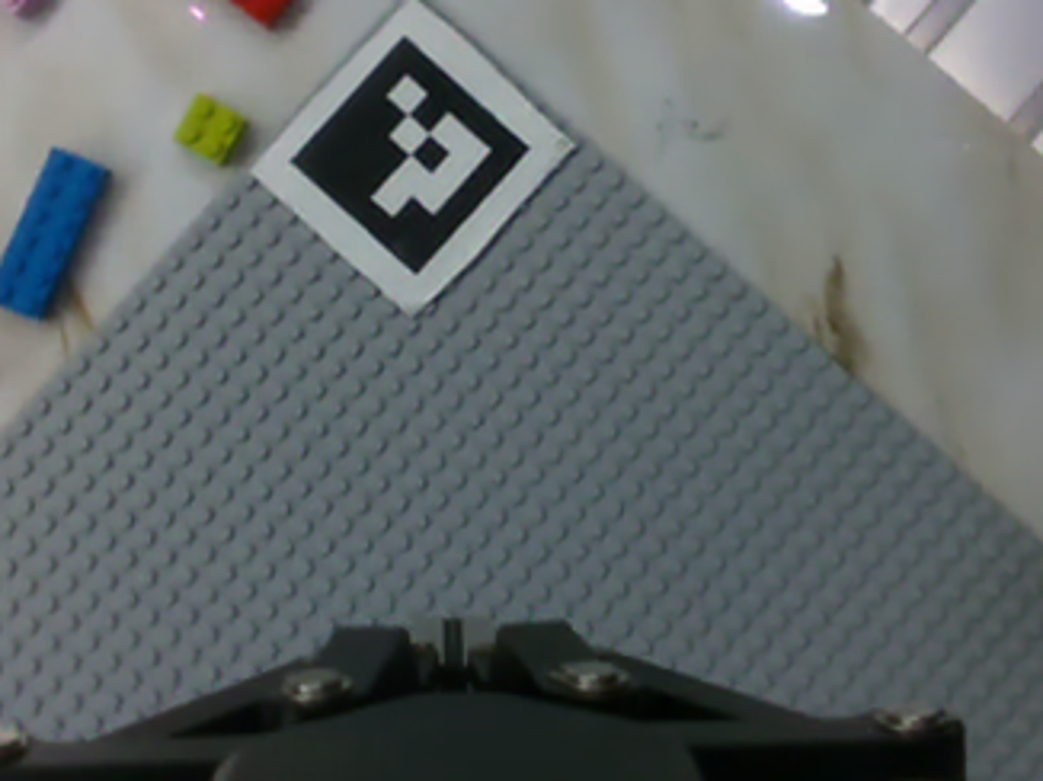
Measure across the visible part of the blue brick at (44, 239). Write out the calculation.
Actual size: about 4.8 cm
Endpoints: (13, 311), (82, 156)
Size in the image = sqrt((82 - 13)^2 + (311 - 156)^2) = 170 px
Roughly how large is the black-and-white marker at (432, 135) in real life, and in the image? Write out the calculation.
Actual size: about 7.1 cm
Endpoints: (332, 246), (495, 66)
Size in the image = sqrt((495 - 332)^2 + (246 - 66)^2) = 243 px
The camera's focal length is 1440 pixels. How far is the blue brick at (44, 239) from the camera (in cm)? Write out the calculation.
Depth = focal length * actual size / size in the image = 1440 * 4.8 / 170 = 40.7 cm
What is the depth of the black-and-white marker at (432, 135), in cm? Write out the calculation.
Depth = focal length * actual size / size in the image = 1440 * 7.1 / 243 = 42.1 cm
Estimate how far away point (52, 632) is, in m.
0.418
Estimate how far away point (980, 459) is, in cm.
42.4
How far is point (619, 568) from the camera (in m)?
0.421
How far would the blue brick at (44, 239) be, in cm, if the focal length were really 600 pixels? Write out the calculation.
Depth = focal length * actual size / size in the image = 600 * 4.8 / 170 = 16.9 cm
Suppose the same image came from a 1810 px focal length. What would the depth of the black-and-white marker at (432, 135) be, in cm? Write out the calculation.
Depth = focal length * actual size / size in the image = 1810 * 7.1 / 243 = 52.9 cm
